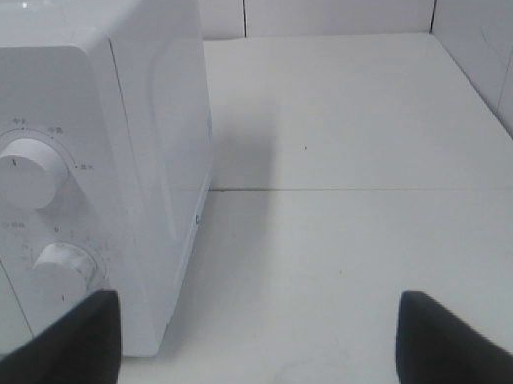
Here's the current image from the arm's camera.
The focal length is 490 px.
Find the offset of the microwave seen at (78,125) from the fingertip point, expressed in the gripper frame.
Left by 9.7 centimeters, up by 1.1 centimeters and forward by 17.0 centimeters.
